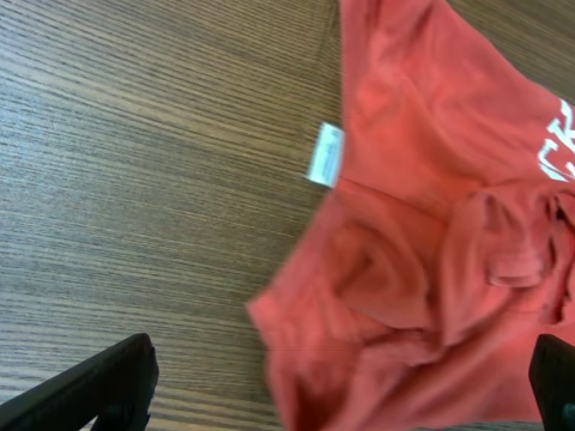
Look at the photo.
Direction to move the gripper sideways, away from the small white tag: right.
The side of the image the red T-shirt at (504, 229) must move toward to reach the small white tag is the left.
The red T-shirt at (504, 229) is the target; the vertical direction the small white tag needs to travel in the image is down.
